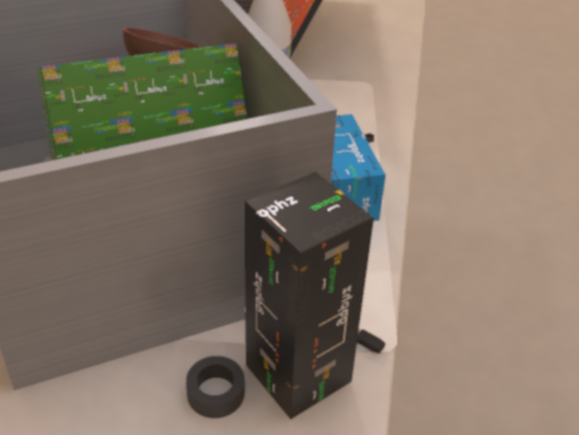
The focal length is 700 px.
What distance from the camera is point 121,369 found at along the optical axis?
0.64 metres

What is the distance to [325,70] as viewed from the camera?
3.565ft

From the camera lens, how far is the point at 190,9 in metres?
0.86

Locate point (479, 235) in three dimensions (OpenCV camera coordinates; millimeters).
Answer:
(567, 51, 2126)

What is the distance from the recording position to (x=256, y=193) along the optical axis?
594 mm

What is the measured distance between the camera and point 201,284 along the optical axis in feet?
2.08

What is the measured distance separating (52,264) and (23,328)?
0.07 metres

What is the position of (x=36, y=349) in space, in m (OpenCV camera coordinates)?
(-0.215, 0.112, 0.598)

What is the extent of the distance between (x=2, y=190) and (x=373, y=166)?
413 millimetres

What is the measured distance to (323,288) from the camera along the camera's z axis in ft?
1.72

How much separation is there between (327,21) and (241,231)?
0.72 meters

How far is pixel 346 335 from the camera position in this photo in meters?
0.58

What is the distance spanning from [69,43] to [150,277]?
0.39 m

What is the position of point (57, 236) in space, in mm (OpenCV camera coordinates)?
(-179, 15, 535)

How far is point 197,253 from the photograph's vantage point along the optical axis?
0.61 meters

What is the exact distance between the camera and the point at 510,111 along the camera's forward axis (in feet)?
8.80
